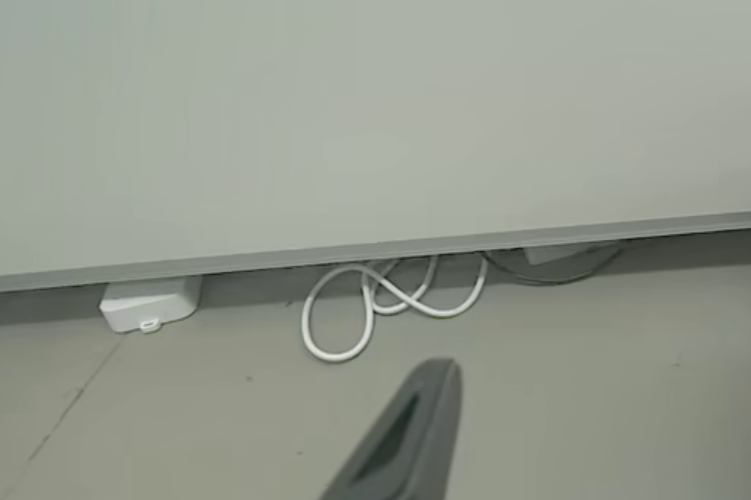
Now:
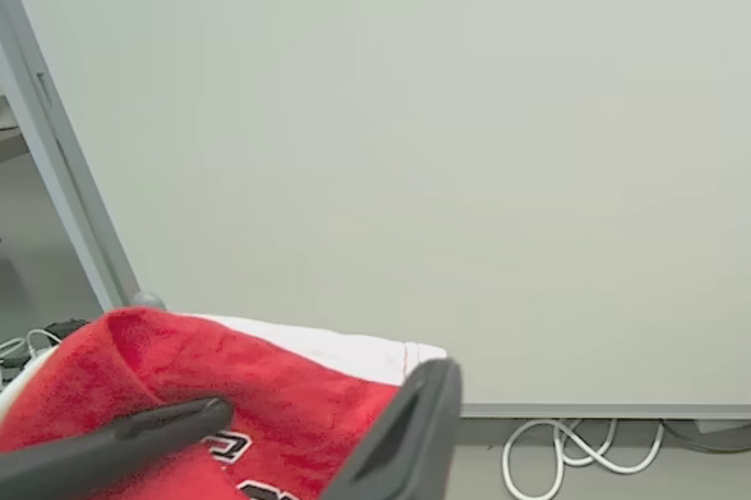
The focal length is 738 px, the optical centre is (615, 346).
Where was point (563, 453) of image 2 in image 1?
[373, 301]
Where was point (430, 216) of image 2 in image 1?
[138, 10]
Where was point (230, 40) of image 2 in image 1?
out of view
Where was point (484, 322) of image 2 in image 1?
[241, 150]
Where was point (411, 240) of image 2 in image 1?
[120, 46]
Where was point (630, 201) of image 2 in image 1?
out of view
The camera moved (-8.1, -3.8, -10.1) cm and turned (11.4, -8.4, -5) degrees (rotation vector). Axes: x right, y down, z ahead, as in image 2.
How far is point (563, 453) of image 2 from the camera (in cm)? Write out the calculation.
In image 1: (373, 301)
Lens distortion: small
Without the rotation = (373, 301) rotated by (-11.4, 8.4, 5) degrees = (486, 432)
Shift in x = 486 − 563 = -77 px
Pixels from centre = 486 − 615 = -129 px
Depth = (focal length × move right − pixels from centre × move ahead) ÷ shift = (738 × (-8.1) − (-129) × (-10.1)) ÷ (-77) = (-5977.8 − 1302.9) ÷ (-77) = -7280.7 ÷ (-77) = 94.6 cm
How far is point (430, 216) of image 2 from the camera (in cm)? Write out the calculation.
In image 1: (138, 10)
Lens distortion: too large to triangulate
Depth by eye ≈ 78.5 cm
